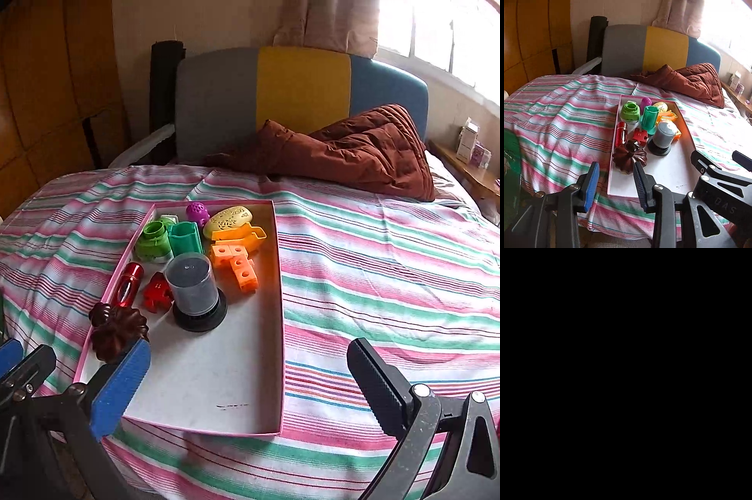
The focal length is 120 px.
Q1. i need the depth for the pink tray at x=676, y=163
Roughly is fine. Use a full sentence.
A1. The camera is separated from the pink tray at x=676, y=163 by 24 centimeters.

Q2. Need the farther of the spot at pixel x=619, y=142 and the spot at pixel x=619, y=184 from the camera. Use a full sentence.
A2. In terms of distance to the camera, between the spot at pixel x=619, y=142 and the spot at pixel x=619, y=184 the larger belongs to the spot at pixel x=619, y=142.

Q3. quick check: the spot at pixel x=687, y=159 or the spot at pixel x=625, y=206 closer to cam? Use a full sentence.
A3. When the spot at pixel x=687, y=159 and the spot at pixel x=625, y=206 are compared by distance to the camera, the closer is the spot at pixel x=625, y=206.

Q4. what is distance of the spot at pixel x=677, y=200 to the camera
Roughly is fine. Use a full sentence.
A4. Measured from the camera, the spot at pixel x=677, y=200 is 7 centimeters away.

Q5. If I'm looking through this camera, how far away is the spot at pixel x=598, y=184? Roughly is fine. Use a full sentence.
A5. The spot at pixel x=598, y=184 lies at roughly 19 centimeters from the camera.

